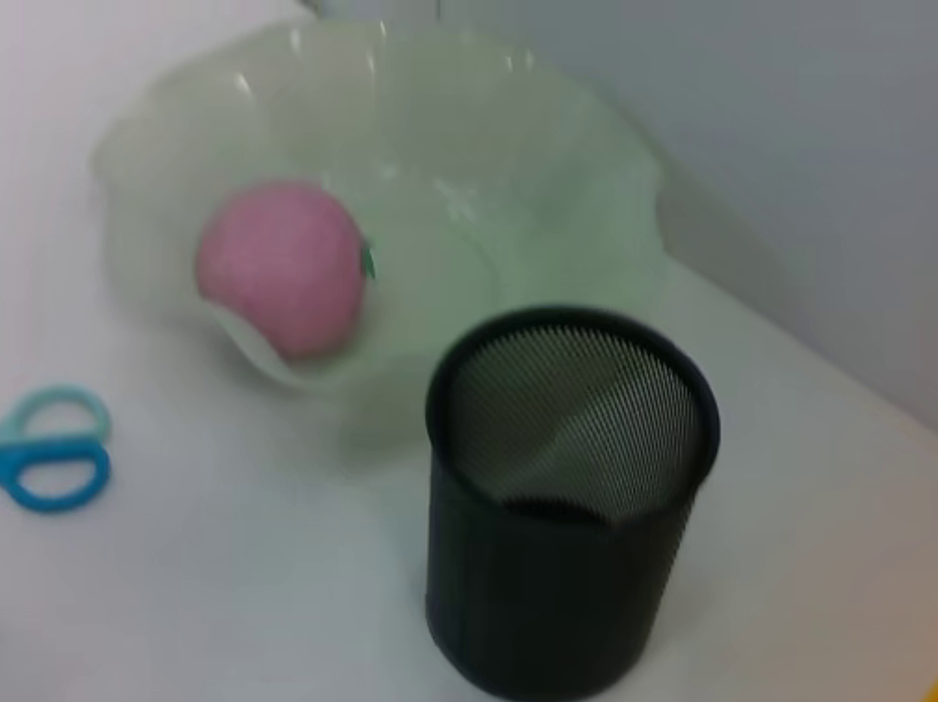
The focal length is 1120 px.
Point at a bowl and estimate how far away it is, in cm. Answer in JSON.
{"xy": [500, 190], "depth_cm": 50.8}
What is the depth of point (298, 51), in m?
0.487
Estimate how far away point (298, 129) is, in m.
0.495
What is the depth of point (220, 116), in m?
0.471
